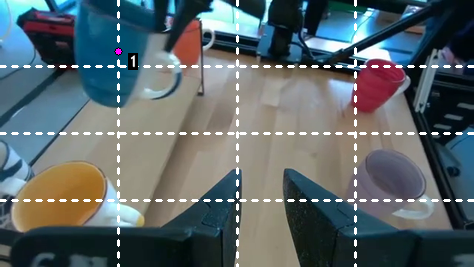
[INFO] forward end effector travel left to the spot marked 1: 0.155 m.
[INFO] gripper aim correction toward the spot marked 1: Left 0.131 m / up 0.054 m.
